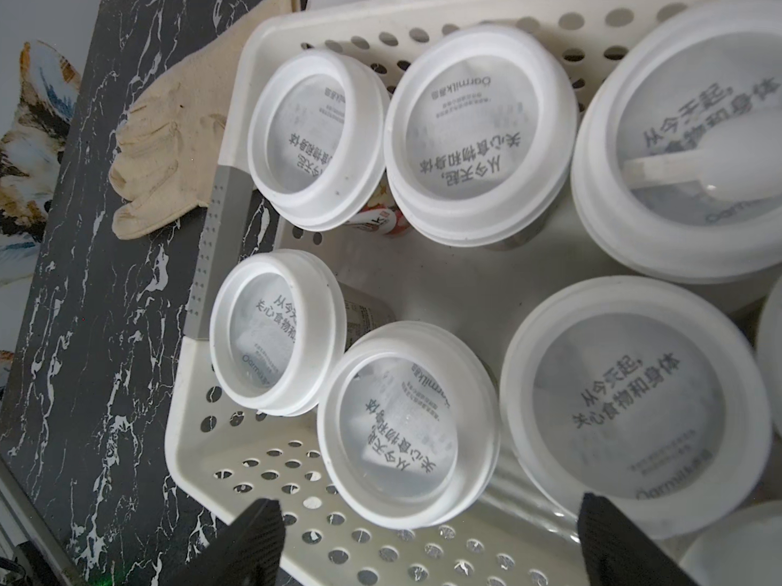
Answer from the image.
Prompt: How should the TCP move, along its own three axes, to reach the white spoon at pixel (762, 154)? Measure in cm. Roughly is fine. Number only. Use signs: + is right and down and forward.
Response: [+9, -8, +4]

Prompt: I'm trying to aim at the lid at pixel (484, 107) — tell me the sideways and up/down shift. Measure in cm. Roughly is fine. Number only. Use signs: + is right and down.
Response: [+2, -9]

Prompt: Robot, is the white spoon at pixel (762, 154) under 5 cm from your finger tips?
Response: nope

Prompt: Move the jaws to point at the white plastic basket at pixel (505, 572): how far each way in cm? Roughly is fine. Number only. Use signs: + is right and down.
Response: [+3, +8]

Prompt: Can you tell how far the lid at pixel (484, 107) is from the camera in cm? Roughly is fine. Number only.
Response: 13

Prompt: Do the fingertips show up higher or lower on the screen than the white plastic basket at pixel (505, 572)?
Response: higher

